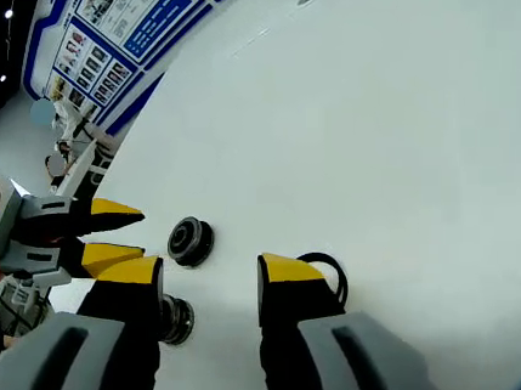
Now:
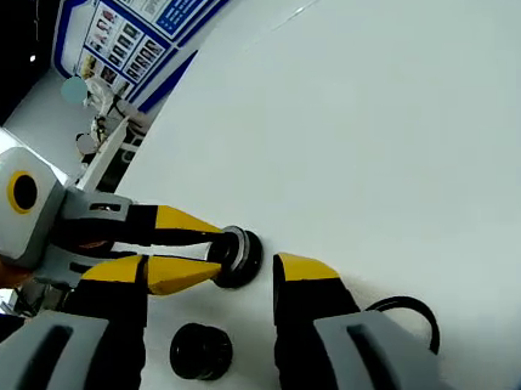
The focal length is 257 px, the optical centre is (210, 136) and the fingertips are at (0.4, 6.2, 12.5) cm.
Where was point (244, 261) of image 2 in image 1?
[196, 244]
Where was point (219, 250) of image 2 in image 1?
[177, 238]
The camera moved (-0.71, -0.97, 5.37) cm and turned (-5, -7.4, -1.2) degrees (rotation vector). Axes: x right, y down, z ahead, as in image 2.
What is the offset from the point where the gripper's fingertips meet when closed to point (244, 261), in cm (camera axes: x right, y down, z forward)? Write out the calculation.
Match in image 1: (196, 244)
Lens distortion: too large to triangulate
Depth ≈ 14.7 cm
Right of the camera ≈ 2.1 cm
Down from the camera ≈ 7.8 cm
Offset = (right, down, depth) - fingertips = (2.1, 7.8, 14.7) - (0.4, 6.2, 12.5) = (1.7, 1.6, 2.2) cm
Between the fingers? no
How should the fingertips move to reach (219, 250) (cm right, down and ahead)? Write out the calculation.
Match in image 1: (177, 238)
Lens distortion: small
Corrected for the turn = (177, 238) rotated by (5, 7.4, 1.2) degrees = (209, 212)
Parallax in y = 212 - 250 = -38 px
Pixels from centre = 212 - 136 = 76 px
Depth = (focal length * move down - pixels from centre * move ahead) / parallax = (257 * (-0.97) - 76 * 5.37) / (-38) = (-249.29 - 408.12) / (-38) = -657.41 / (-38) = 17.3 cm
Right of the camera ≈ 0.6 cm
Down from the camera ≈ 8.2 cm
Offset = (right, down, depth) - fingertips = (0.6, 8.2, 17.3) - (0.4, 6.2, 12.5) = (0.2, 2.0, 4.8) cm
Between the fingers? no
